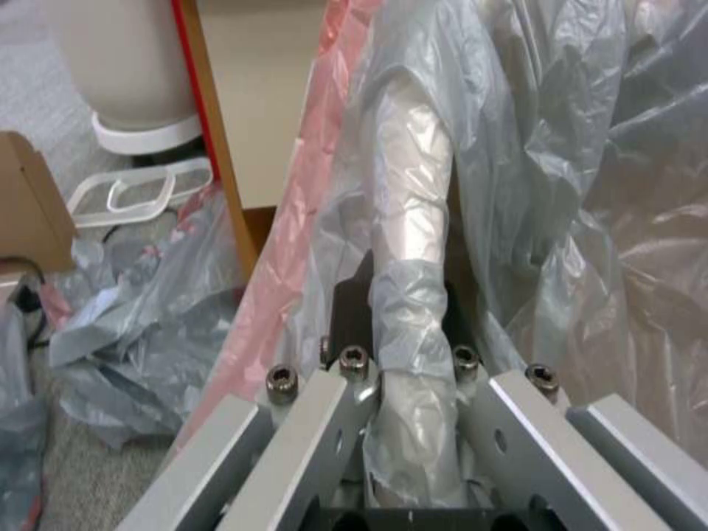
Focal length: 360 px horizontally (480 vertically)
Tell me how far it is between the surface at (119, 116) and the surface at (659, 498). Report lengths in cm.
103.8 centimeters
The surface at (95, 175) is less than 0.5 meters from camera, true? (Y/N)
N
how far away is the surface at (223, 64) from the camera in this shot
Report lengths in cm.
28.4 centimeters
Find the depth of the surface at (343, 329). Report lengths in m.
0.111 meters
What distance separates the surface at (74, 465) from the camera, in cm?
49.2 centimeters
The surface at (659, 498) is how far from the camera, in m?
0.065 meters
